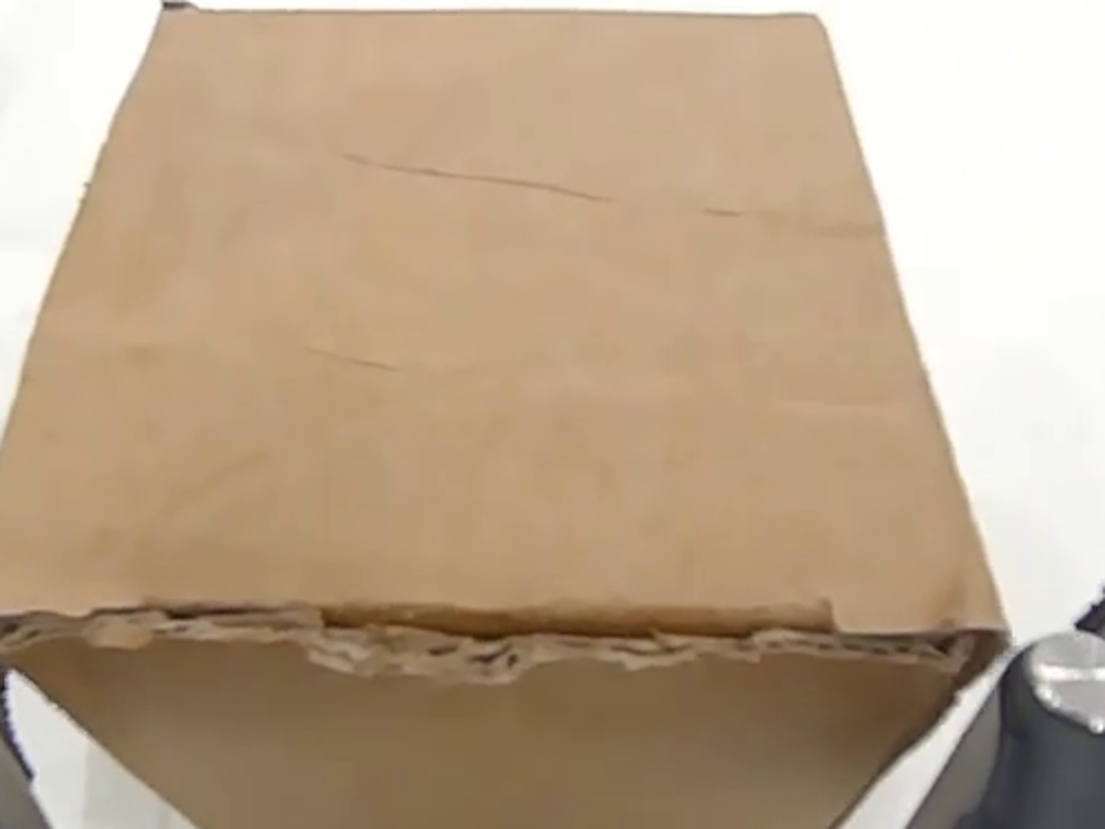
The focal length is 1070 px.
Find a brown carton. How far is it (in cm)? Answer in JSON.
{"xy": [476, 476], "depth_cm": 8.6}
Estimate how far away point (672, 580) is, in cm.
8.1
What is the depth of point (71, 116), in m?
0.24
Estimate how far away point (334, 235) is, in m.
0.10
